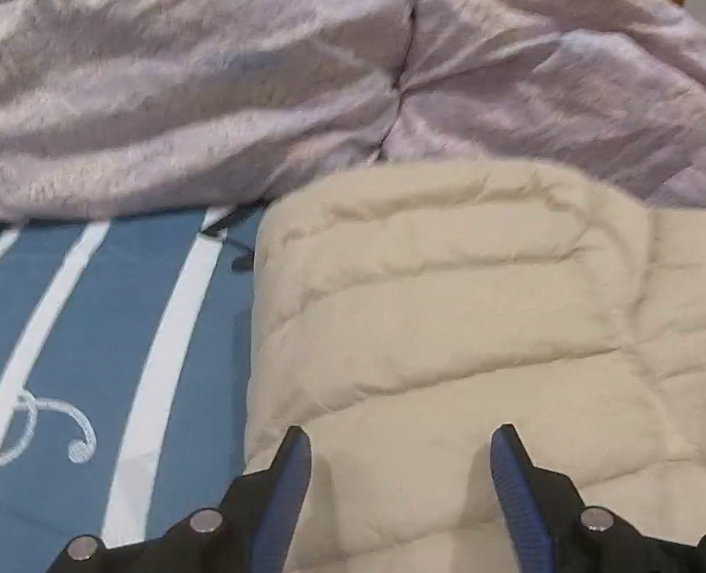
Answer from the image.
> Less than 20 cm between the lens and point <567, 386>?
yes
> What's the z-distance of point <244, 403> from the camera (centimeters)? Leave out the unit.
26.5
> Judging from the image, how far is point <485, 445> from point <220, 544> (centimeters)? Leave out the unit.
8.8
